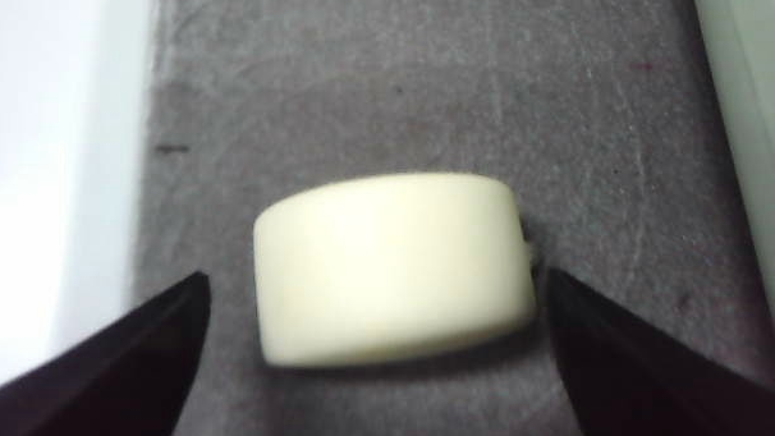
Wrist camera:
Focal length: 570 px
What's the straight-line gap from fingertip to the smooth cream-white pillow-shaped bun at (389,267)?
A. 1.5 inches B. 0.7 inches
B.
